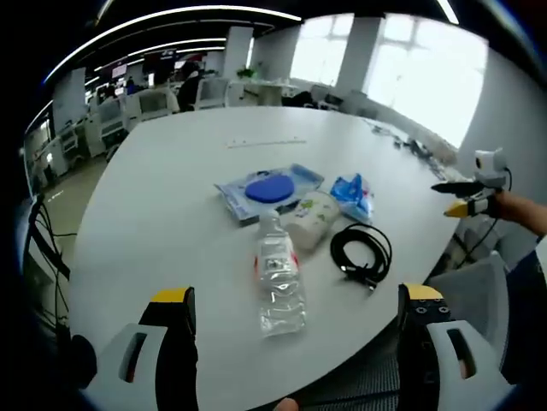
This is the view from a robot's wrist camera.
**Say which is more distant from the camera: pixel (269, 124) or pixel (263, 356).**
pixel (269, 124)

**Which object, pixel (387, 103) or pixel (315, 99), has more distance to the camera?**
pixel (315, 99)

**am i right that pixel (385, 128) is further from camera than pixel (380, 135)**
Yes

